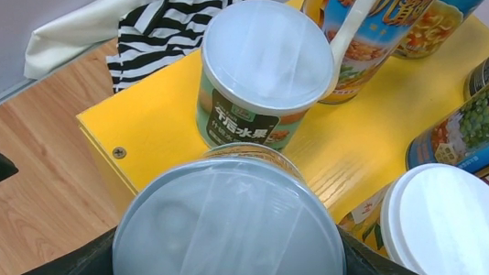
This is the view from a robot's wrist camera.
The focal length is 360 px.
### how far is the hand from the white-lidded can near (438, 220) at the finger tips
90 millimeters

